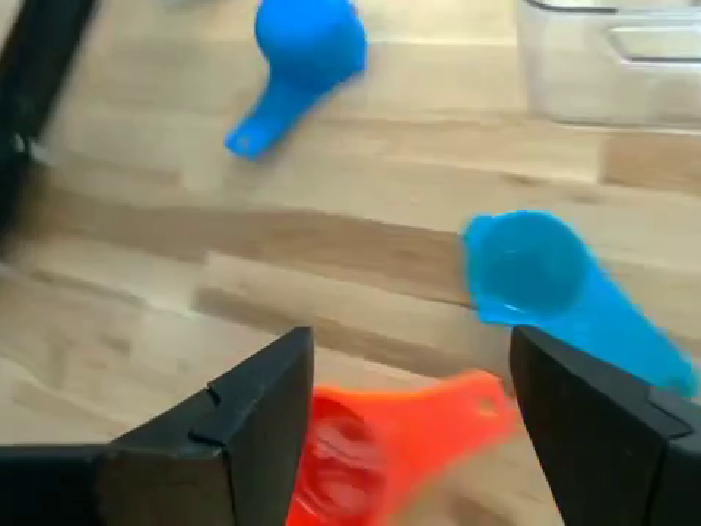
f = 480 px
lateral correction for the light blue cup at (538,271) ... right
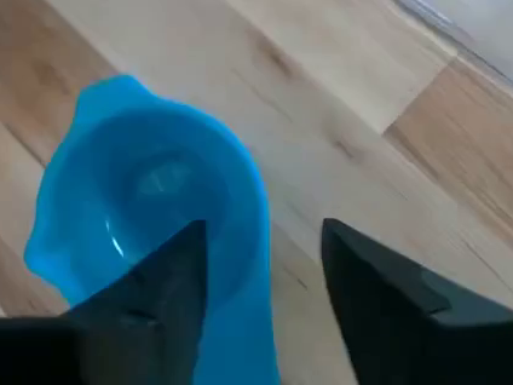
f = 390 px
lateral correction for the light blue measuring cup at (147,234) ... left
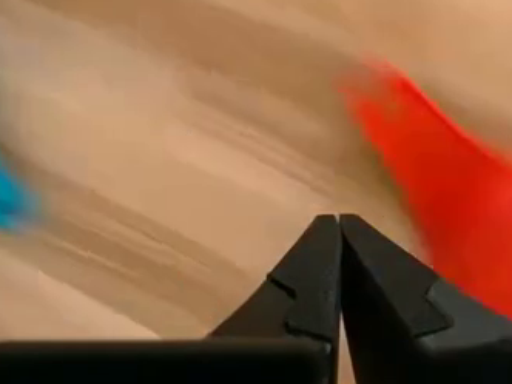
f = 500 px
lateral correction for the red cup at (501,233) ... right
